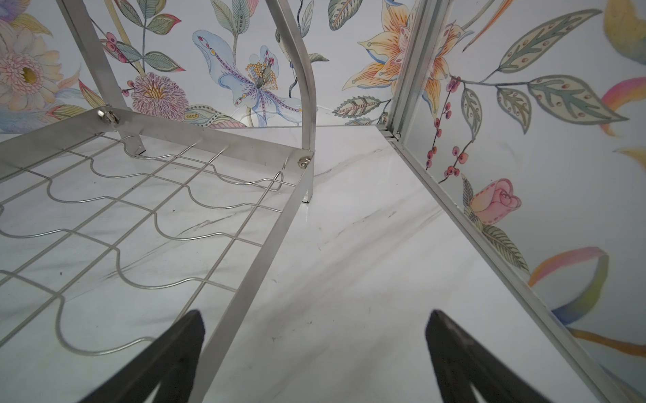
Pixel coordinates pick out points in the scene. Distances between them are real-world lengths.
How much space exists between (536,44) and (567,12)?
0.098 ft

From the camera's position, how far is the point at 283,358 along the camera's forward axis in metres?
0.168

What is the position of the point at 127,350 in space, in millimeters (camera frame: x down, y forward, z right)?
(98, 159, -139)

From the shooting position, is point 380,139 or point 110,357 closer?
point 110,357

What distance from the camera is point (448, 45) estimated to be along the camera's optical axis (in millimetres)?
371

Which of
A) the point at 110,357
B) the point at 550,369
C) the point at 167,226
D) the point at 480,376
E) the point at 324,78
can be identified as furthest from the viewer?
the point at 324,78

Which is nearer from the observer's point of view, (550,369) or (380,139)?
(550,369)

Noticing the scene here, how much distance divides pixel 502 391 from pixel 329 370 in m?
0.130

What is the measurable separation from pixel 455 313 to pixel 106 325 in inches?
10.94

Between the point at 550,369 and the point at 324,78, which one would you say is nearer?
the point at 550,369

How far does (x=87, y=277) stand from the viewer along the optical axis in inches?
7.45

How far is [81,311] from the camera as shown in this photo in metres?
0.172

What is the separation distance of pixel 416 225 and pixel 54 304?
339mm

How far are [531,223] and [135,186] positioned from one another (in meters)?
0.474

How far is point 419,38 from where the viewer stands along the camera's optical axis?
39.9 cm

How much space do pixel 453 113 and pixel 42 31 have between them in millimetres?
642

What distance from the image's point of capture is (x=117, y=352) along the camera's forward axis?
15.8 cm

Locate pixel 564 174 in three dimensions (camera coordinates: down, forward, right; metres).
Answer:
(-0.027, 0.246, 0.248)

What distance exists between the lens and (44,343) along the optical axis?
15.6 centimetres

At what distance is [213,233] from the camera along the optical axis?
0.233m

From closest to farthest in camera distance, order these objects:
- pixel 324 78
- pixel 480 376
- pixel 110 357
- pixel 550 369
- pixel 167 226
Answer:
1. pixel 480 376
2. pixel 110 357
3. pixel 550 369
4. pixel 167 226
5. pixel 324 78

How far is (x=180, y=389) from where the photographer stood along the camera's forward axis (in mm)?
81

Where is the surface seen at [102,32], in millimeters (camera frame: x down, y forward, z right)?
(-246, 327, -343)
